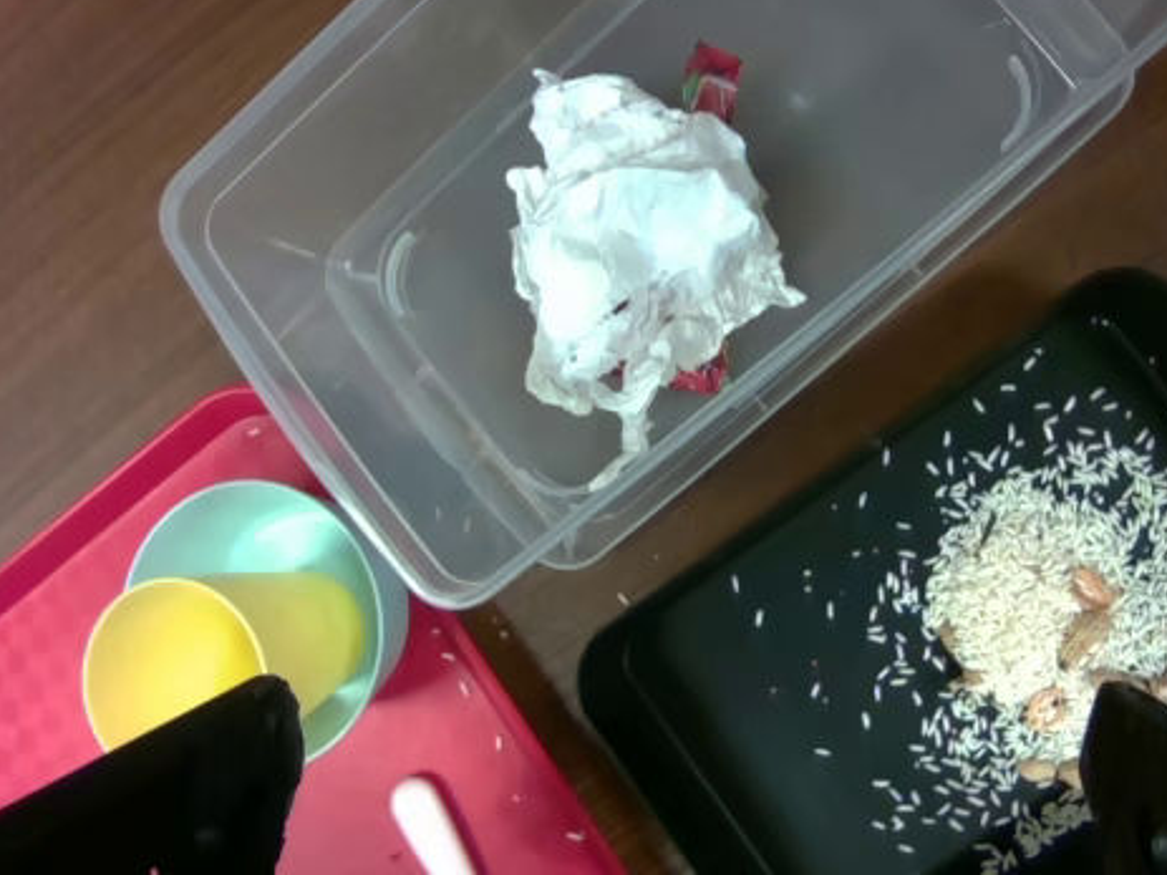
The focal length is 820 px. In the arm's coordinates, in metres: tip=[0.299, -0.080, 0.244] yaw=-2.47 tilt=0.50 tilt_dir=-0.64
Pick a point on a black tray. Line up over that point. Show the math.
Black tray: at (707, 714)
Spot straight below the gripper: (774, 532)
Gap right in the picture ≈ -0.028 m
Gap up in the picture ≈ -0.079 m
Picture right, in the arm's axes = (cos(yaw), sin(yaw)) = (cos(-2.47), sin(-2.47)) = (-0.783, -0.622)
Picture up, in the arm's axes = (-sin(yaw), cos(yaw)) = (0.622, -0.783)
Move = gap right × picture right + gap up × picture up = -0.028 × (-0.783, -0.622) + (-0.079) × (0.622, -0.783) = (-0.027, 0.079) m
New position = tip + move = (0.299, -0.080) + (-0.027, 0.079) = (0.272, -0.001) m
Distance to move = √((-0.027)² + 0.079²) = 0.083 m
Lined up before the move (within 0.02 m)? 0.083 ≥ 0.02, so no
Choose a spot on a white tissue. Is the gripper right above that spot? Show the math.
White tissue: at (643, 235)
Spot straight below the gripper: (774, 532)
Gap right in the picture ≈ -0.047 m
Gap up in the picture ≈ 0.116 m
Picture right, in the arm's axes = (cos(yaw), sin(yaw)) = (cos(-2.47), sin(-2.47)) = (-0.783, -0.622)
Picture up, in the arm's axes = (-sin(yaw), cos(yaw)) = (0.622, -0.783)
Move = gap right × picture right + gap up × picture up = -0.047 × (-0.783, -0.622) + 0.116 × (0.622, -0.783) = (0.109, -0.062) m
New position = tip + move = (0.299, -0.080) + (0.109, -0.062) = (0.408, -0.142) m
Distance to move = √(0.109² + (-0.062)²) = 0.125 m
Lined up (within 0.02 m)? 0.125 ≥ 0.02, so no
